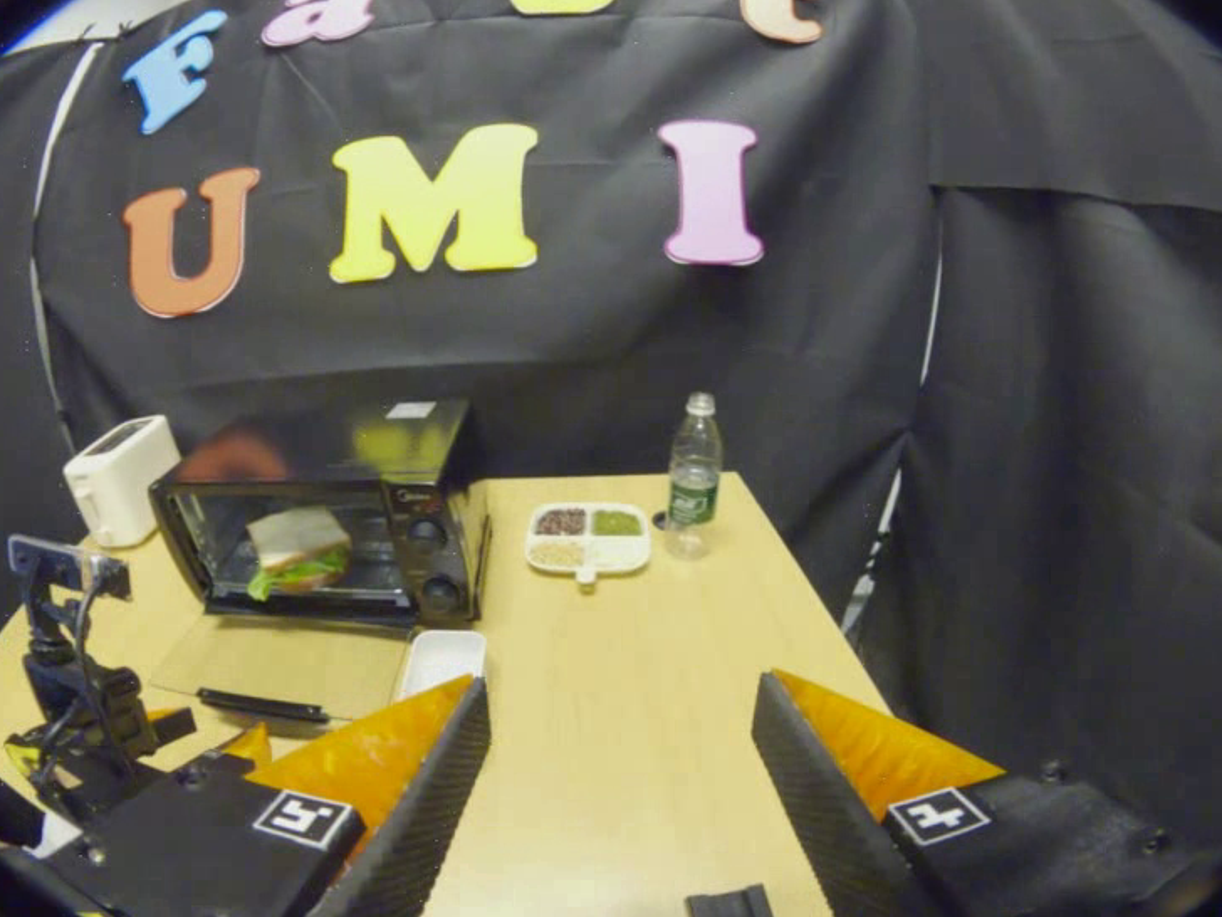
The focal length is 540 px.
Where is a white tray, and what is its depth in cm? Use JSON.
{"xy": [583, 553], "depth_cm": 66.1}
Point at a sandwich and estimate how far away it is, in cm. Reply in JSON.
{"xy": [299, 536], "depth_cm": 54.1}
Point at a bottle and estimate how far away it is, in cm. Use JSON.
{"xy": [695, 452], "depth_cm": 61.0}
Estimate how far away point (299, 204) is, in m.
0.73
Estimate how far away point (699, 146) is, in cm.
71.4
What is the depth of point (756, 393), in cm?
90.0
